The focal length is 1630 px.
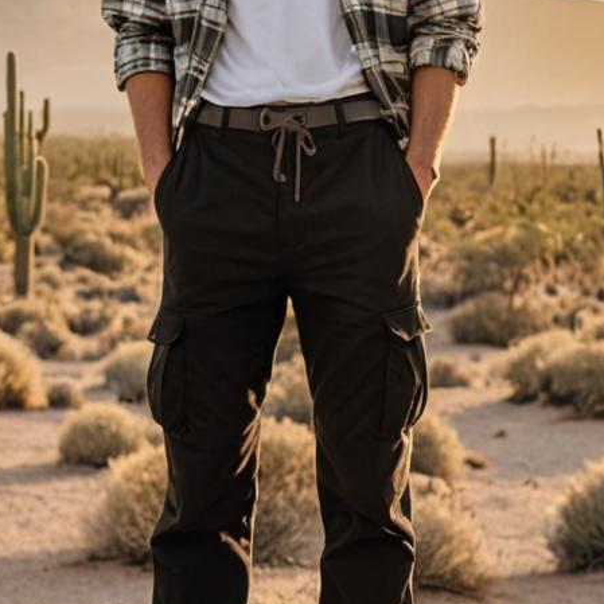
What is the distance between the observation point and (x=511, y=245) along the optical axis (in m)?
24.4

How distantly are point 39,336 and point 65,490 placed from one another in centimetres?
812

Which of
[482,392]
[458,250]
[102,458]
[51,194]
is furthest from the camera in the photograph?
[51,194]

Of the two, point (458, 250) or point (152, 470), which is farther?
point (458, 250)

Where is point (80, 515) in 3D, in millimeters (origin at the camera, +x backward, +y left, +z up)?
(-10906, 1482, -1425)

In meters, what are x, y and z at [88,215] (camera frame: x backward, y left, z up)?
(-40.42, 5.33, 2.15)

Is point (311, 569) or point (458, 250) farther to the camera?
point (458, 250)

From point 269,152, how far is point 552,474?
10.2 meters

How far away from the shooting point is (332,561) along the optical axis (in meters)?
3.89

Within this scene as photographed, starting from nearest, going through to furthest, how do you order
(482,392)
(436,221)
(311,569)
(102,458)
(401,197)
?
1. (401,197)
2. (311,569)
3. (102,458)
4. (482,392)
5. (436,221)

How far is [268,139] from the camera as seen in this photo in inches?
144

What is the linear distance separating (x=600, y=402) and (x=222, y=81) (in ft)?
41.6

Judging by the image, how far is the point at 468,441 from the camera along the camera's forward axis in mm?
14913

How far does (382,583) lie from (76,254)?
27.1 meters

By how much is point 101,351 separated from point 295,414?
668cm

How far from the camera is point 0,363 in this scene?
15.9 meters

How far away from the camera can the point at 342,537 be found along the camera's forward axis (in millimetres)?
3858

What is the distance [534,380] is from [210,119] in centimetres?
1368

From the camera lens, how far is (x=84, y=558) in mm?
9921

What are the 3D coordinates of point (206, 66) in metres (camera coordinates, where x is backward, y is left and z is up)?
(-3.71, 0.22, 0.54)

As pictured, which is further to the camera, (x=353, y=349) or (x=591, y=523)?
(x=591, y=523)

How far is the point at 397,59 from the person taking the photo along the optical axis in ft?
12.3

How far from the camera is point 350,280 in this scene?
367 centimetres
